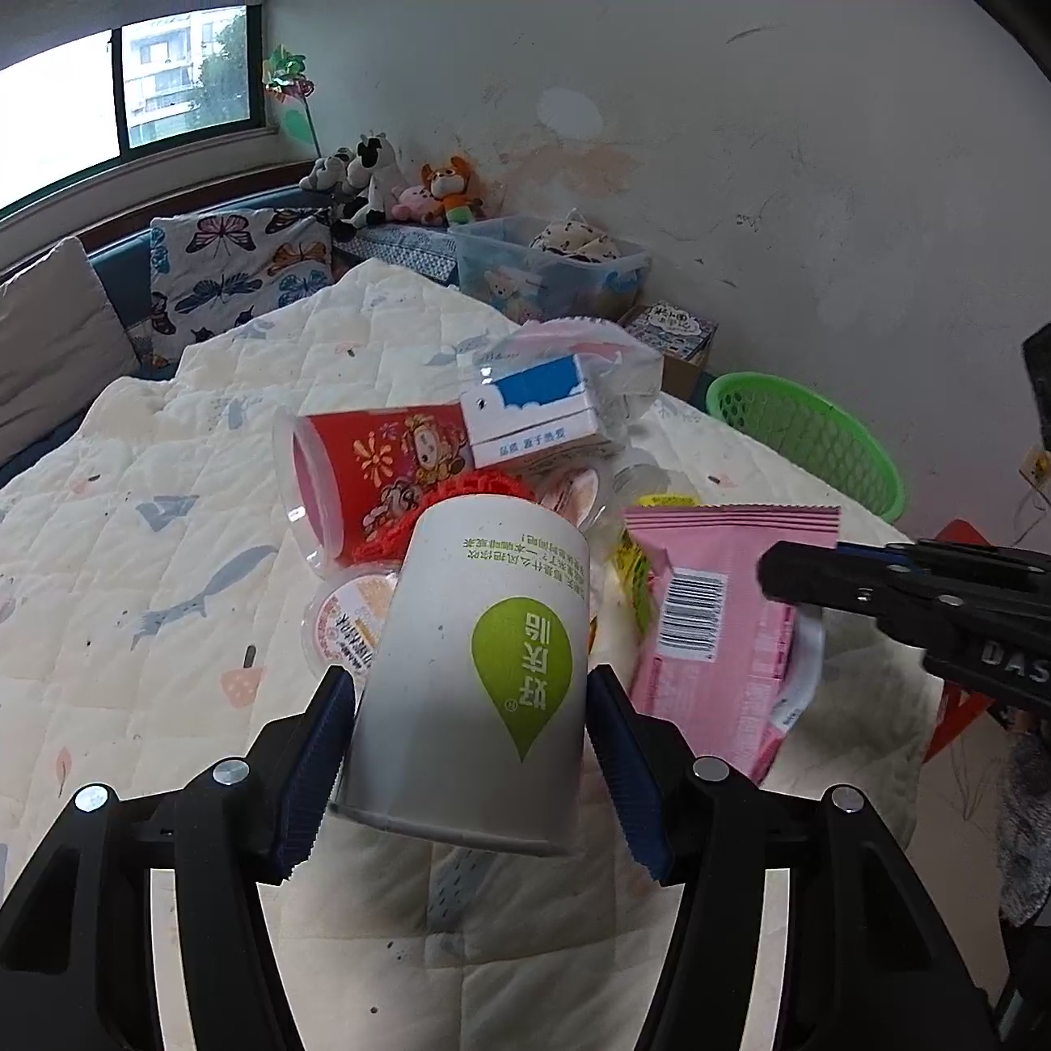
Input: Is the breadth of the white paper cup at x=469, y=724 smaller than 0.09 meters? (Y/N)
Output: Y
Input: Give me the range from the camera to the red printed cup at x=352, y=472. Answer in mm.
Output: 227 millimeters
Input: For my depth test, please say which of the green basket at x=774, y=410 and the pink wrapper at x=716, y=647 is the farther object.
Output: the green basket
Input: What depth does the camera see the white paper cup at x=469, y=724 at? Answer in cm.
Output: 8.8 centimeters
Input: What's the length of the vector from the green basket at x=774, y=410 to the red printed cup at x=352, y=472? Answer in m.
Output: 0.584 meters
